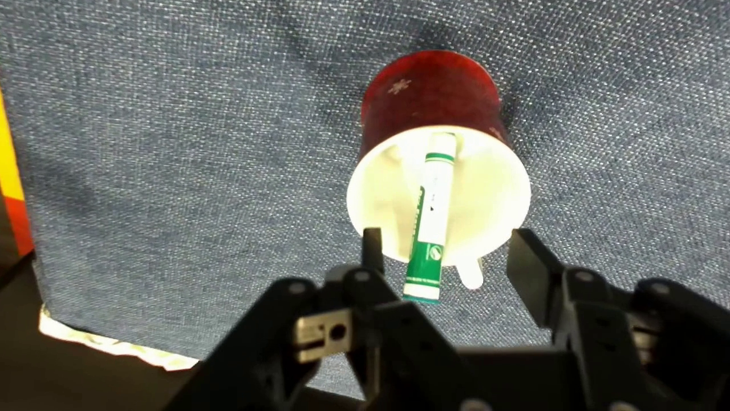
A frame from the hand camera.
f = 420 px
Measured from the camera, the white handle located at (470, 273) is 24.3 cm away.
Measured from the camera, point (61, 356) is 65.1 cm away.
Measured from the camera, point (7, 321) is 59.5 cm away.
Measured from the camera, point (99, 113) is 29.3 cm away.
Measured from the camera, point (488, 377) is 8.7 cm away.
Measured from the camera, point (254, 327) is 10.0 cm away.
